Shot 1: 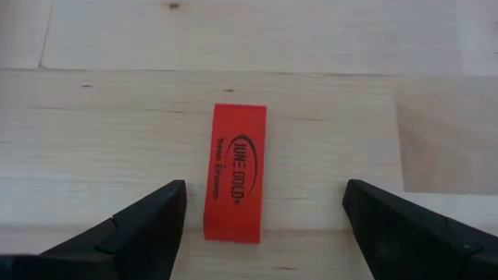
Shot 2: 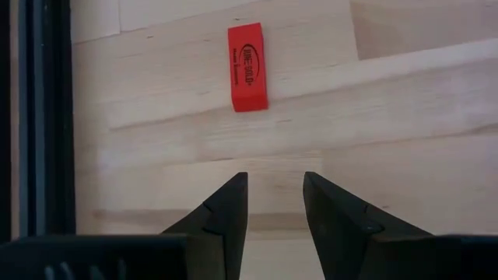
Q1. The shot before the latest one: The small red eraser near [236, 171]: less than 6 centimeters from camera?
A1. no

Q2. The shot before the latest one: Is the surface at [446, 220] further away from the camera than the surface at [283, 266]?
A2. no

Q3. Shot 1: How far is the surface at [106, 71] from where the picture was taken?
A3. 11.8 centimeters

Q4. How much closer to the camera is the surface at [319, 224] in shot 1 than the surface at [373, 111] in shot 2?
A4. 2.6 centimeters

